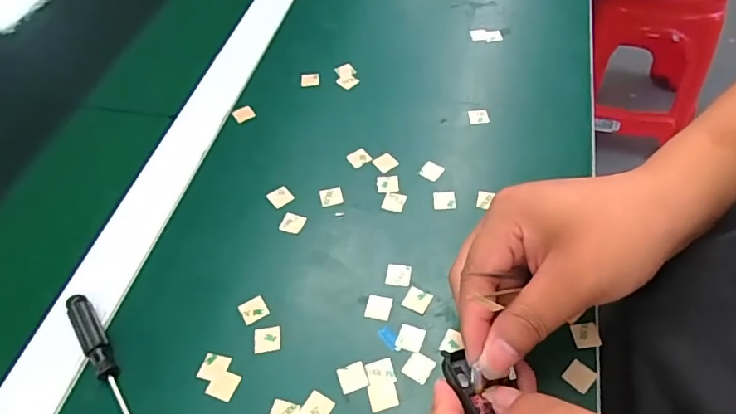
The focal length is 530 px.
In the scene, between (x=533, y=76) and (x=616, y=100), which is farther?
(x=616, y=100)

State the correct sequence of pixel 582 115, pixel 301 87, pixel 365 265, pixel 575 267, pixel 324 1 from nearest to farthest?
pixel 575 267, pixel 365 265, pixel 582 115, pixel 301 87, pixel 324 1

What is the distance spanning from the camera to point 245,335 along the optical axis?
1.077 feet

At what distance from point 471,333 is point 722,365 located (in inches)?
4.71

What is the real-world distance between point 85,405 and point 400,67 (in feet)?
1.134

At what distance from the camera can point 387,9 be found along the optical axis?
0.538m

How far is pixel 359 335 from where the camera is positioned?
0.321m

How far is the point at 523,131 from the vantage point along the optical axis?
1.368 feet

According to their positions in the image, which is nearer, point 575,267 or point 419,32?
point 575,267

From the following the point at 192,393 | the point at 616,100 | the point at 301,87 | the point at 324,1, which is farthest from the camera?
the point at 616,100

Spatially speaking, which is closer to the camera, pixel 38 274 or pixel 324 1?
pixel 38 274

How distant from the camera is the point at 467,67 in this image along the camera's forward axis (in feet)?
1.546

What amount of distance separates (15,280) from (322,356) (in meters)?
0.212

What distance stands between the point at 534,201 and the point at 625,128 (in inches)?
44.99

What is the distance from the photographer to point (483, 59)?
47.8cm

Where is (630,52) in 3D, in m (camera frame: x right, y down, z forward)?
(0.742, -0.436, 1.440)

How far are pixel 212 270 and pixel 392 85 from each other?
22.1 centimetres

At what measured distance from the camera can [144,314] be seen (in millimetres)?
338

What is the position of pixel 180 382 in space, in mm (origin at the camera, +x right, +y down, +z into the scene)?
(-107, 102, 311)

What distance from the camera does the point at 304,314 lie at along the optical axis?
1.095 feet

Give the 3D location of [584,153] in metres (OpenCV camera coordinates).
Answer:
(0.169, -0.041, 0.397)

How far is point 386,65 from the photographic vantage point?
47.8cm

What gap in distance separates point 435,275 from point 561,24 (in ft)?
0.985
